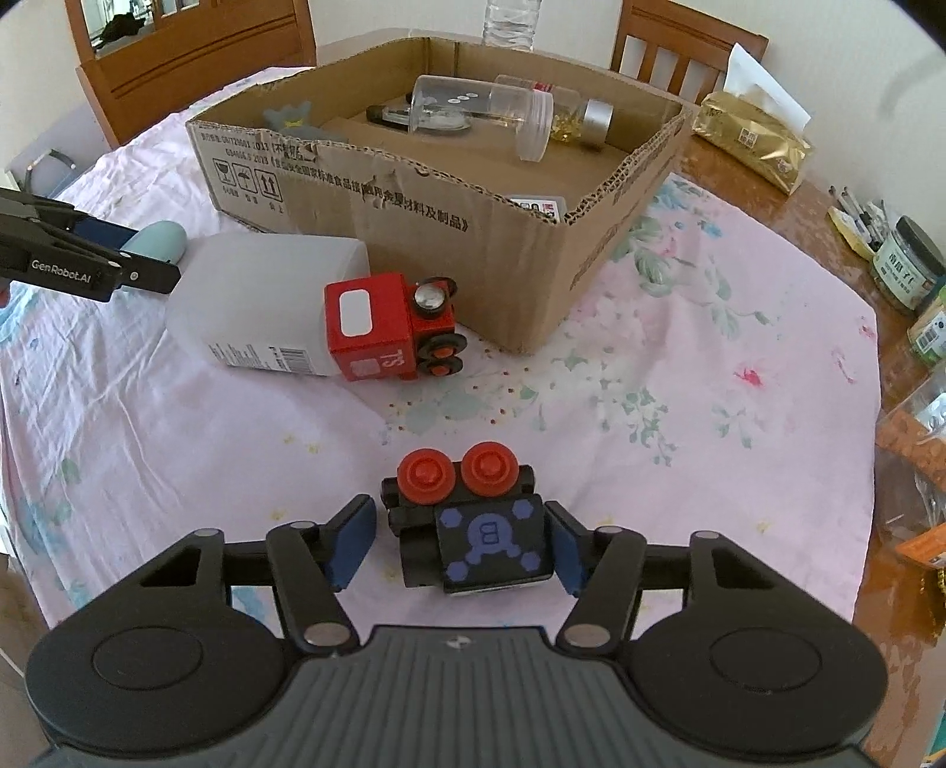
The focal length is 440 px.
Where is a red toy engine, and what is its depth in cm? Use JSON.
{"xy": [385, 326], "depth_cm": 14.5}
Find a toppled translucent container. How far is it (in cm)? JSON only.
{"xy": [504, 116], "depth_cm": 23.1}
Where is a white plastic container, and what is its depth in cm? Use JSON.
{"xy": [248, 299], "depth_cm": 16.4}
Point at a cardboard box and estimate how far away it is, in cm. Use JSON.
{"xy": [428, 206], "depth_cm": 15.2}
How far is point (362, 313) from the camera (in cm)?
14.6
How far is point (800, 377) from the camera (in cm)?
20.1
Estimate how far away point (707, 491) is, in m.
0.167
